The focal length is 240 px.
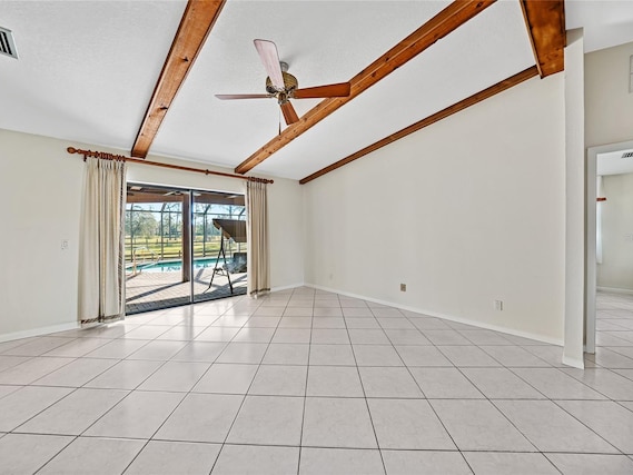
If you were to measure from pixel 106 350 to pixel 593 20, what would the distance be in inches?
220

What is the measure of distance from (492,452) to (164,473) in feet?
5.82

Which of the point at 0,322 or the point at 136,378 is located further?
the point at 0,322

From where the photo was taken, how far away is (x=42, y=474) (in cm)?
117

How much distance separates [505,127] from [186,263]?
235 inches

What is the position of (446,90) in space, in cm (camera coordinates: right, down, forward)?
(151, -172, 280)

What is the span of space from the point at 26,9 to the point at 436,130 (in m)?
4.09

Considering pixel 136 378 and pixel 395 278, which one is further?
pixel 395 278

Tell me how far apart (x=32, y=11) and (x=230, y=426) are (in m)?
2.99

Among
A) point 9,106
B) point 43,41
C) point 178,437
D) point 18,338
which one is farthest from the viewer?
point 18,338

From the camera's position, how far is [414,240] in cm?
372

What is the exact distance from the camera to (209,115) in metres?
2.78

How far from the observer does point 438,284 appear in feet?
11.4

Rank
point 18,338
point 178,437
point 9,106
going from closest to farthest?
point 178,437 < point 9,106 < point 18,338

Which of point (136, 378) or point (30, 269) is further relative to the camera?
point (30, 269)

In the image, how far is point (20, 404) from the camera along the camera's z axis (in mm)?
1668

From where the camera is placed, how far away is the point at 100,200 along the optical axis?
3171 mm

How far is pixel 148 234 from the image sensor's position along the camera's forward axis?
4.14 m

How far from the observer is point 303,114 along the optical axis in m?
2.93

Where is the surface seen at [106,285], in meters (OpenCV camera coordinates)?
(-2.96, 0.67, 3.20)

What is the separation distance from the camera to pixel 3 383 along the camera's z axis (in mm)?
1909

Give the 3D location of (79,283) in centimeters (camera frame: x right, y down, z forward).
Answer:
(-325, 62, 311)

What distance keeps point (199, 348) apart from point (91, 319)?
183 cm
